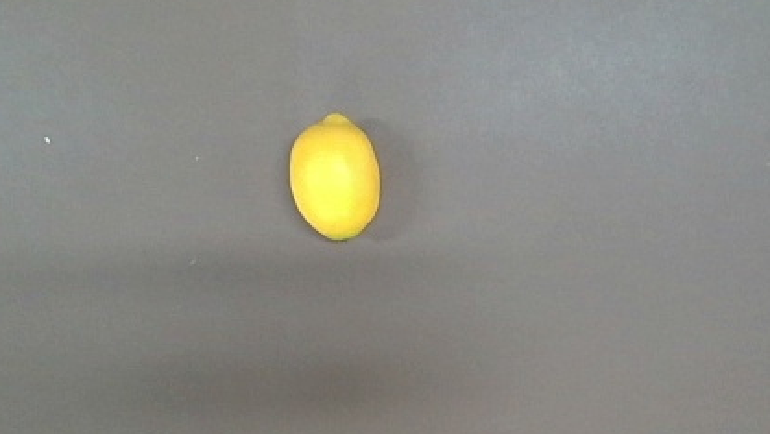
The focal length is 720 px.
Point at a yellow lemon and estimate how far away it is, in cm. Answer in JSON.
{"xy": [335, 178], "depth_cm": 50.3}
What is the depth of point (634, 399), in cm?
59.3
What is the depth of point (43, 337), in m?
0.592
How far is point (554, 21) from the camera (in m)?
0.531
